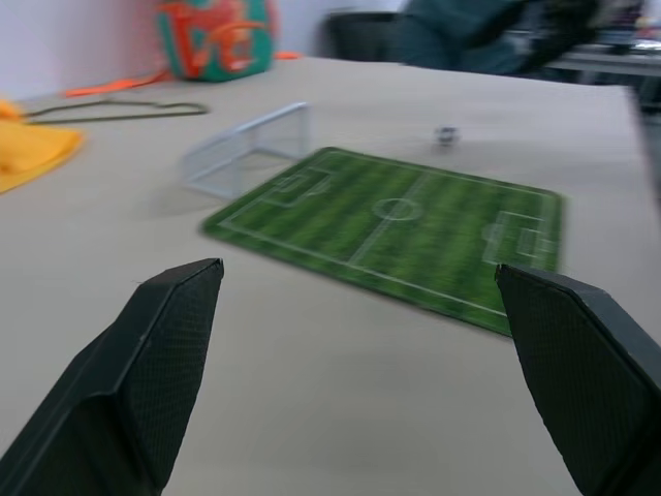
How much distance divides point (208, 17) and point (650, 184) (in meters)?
0.652

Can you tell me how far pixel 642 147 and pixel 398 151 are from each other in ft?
0.898

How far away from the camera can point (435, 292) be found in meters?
0.227

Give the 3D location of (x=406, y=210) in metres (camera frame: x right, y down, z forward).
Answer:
(0.058, -0.030, 0.310)

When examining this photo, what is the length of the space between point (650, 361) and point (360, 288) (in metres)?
0.179

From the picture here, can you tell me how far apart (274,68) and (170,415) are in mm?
872

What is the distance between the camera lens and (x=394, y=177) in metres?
0.362

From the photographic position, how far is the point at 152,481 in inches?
2.54

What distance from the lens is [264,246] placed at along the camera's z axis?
27.0 cm

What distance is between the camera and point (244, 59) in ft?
2.330

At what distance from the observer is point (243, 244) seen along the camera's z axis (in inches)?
10.77

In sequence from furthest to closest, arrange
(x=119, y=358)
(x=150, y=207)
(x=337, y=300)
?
(x=150, y=207) → (x=337, y=300) → (x=119, y=358)

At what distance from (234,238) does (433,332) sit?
0.147 metres

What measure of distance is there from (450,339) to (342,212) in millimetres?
138

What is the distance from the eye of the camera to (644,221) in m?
0.300

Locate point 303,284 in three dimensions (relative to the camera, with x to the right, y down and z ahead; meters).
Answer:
(-0.016, 0.021, 0.239)

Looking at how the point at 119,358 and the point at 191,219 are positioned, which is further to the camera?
the point at 191,219

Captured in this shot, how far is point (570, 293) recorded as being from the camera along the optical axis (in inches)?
2.90

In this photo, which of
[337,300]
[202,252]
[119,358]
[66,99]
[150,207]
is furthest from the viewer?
[66,99]

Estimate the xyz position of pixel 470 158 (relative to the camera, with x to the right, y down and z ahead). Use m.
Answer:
(0.140, -0.090, 0.404)

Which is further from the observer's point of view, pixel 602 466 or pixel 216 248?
pixel 216 248

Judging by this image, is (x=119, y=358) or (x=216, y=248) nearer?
(x=119, y=358)

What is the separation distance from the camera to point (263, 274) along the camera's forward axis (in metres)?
0.249
